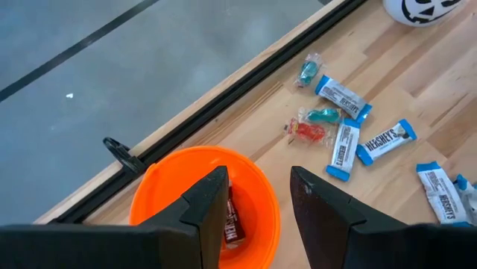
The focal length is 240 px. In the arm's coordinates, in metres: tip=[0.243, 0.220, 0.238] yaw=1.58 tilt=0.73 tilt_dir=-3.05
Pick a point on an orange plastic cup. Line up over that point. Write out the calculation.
Orange plastic cup: pixel (174, 174)
Spot straight below the gripper: (261, 208)
Offset right in the image: about -0.095 m
Offset up in the image: about 0.038 m
Image right, in the arm's axes = (cos(yaw), sin(yaw)) = (cos(1.58), sin(1.58)) = (-0.009, 1.000)
Image up, in the arm's axes = (-sin(yaw), cos(yaw)) = (-1.000, -0.009)
Move = offset right * image right + offset up * image up = -0.095 * (-0.009, 1.000) + 0.038 * (-1.000, -0.009) = (-0.037, -0.095) m
Goal = tip + move = (0.243, 0.220) + (-0.037, -0.095) = (0.206, 0.125) m
Distance to move = sqrt((-0.037)^2 + (-0.095)^2) = 0.102 m
Already lined up (within 0.02 m)? 0.102 >= 0.02, so no
